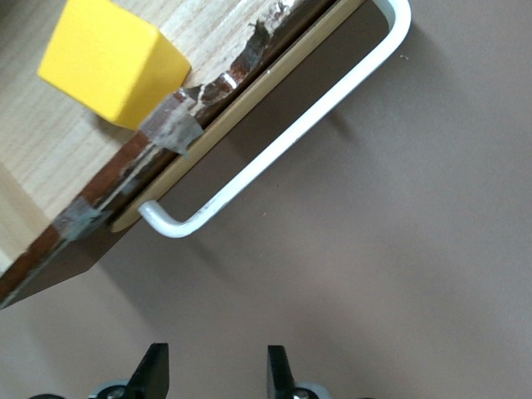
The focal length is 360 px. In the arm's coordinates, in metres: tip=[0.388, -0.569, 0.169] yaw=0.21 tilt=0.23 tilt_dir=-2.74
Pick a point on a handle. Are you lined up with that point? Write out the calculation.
Handle: pixel (214, 206)
Going straight down, the gripper lands at: (270, 270)
Offset right in the picture: about -0.009 m
Offset up in the picture: about 0.069 m
Picture right, in the arm's axes = (cos(yaw), sin(yaw)) = (cos(0.21), sin(0.21)) = (0.978, 0.208)
Picture up, in the arm's axes = (-sin(yaw), cos(yaw)) = (-0.208, 0.978)
Move = offset right * picture right + offset up * picture up = -0.009 * (0.978, 0.208) + 0.069 * (-0.208, 0.978) = (-0.023, 0.066) m
Target = tip + move = (0.388, -0.569) + (-0.023, 0.066) = (0.365, -0.503) m
Distance to move = sqrt((-0.023)^2 + 0.066^2) = 0.070 m
Lined up (within 0.02 m)? 0.070 >= 0.02, so no
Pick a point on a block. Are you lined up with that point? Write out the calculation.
Block: pixel (108, 58)
Going straight down, the gripper lands at: (270, 270)
Offset right in the picture: about -0.054 m
Offset up in the picture: about 0.142 m
Picture right, in the arm's axes = (cos(yaw), sin(yaw)) = (cos(0.21), sin(0.21)) = (0.978, 0.208)
Picture up, in the arm's axes = (-sin(yaw), cos(yaw)) = (-0.208, 0.978)
Move = offset right * picture right + offset up * picture up = -0.054 * (0.978, 0.208) + 0.142 * (-0.208, 0.978) = (-0.082, 0.128) m
Target = tip + move = (0.388, -0.569) + (-0.082, 0.128) = (0.306, -0.441) m
Distance to move = sqrt((-0.082)^2 + 0.128^2) = 0.152 m
Lined up (within 0.02 m)? 0.152 >= 0.02, so no
